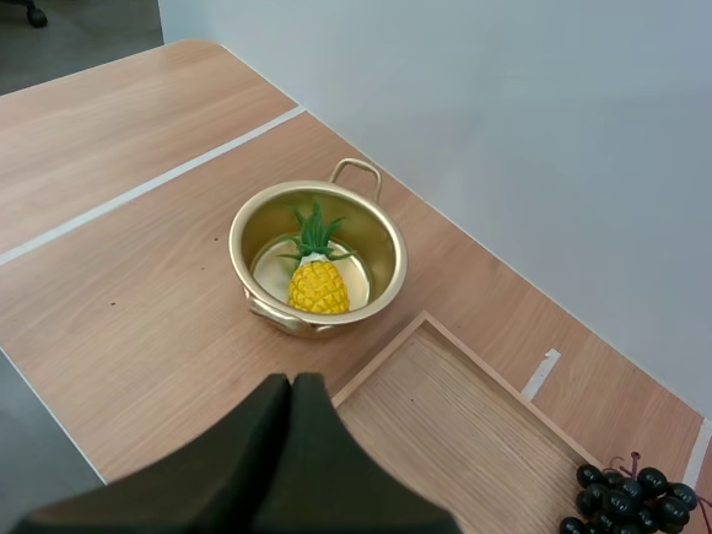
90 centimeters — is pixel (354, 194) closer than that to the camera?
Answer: Yes
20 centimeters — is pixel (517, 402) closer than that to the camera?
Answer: No
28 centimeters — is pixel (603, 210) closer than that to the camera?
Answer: No
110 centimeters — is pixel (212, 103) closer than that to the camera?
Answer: Yes
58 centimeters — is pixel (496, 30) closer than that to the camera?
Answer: Yes
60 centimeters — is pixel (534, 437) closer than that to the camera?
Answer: Yes
